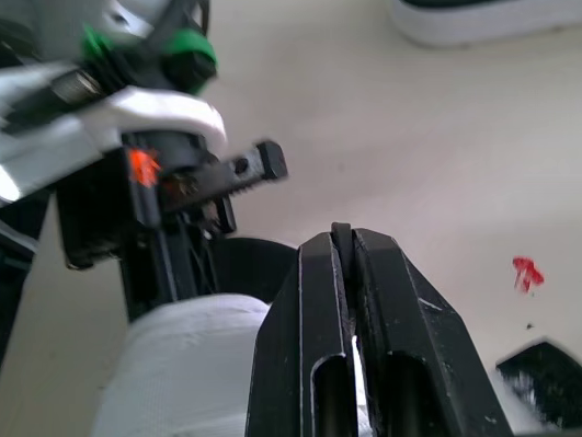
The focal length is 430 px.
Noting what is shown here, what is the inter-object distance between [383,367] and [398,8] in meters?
0.215

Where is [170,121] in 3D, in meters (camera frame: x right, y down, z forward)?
(-0.039, -0.031, 0.140)

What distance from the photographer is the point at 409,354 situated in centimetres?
6.0

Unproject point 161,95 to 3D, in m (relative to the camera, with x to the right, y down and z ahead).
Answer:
(-0.041, -0.039, 0.138)

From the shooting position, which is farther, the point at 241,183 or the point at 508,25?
the point at 508,25

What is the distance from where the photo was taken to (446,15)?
0.209 metres

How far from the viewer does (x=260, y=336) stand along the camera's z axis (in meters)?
0.068

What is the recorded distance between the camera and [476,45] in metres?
0.223

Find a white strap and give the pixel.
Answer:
(186, 381)

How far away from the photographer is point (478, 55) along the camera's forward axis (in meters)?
0.220

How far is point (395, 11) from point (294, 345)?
0.218 m

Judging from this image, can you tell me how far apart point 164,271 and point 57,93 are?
0.063m

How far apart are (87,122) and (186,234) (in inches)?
2.05

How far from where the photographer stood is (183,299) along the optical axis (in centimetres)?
14.5

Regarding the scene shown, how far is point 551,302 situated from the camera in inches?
6.15

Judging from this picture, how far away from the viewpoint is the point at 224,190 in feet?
0.453

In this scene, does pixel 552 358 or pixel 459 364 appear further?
pixel 552 358

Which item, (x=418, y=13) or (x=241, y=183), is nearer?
(x=241, y=183)
